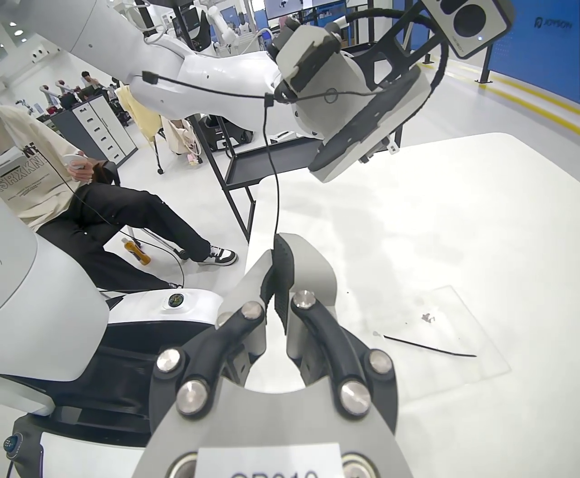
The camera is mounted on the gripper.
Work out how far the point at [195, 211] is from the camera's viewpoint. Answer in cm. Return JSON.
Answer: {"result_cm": 128.4}
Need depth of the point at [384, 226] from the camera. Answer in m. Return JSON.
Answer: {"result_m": 0.352}
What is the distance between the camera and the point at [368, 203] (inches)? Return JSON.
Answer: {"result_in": 15.4}
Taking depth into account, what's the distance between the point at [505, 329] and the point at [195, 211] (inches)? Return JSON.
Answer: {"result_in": 51.9}
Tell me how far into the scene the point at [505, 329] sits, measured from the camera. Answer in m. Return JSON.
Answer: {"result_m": 0.225}
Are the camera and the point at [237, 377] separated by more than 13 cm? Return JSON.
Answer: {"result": false}
